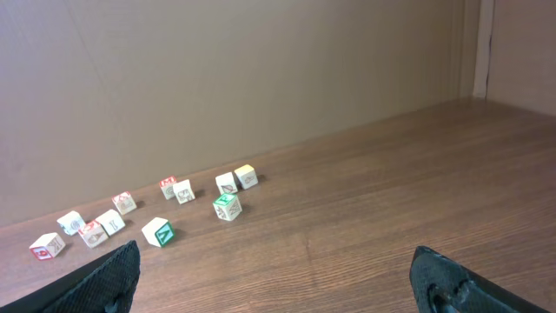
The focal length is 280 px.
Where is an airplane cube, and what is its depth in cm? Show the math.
Pixel: (49, 244)
Edge pixels: (39, 237), (55, 255)
Span in pixels = sqrt((55 - 39)^2 + (255 - 237)^2) = 24 px
Real span ≈ 4.1 cm
Distance = focal length * real span / span in pixels = 280 * 4.1 / 24 = 47.8 cm
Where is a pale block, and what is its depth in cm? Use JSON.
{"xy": [70, 222], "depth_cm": 51.2}
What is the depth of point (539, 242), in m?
0.28
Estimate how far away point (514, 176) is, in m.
0.37
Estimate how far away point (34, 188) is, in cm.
60.1
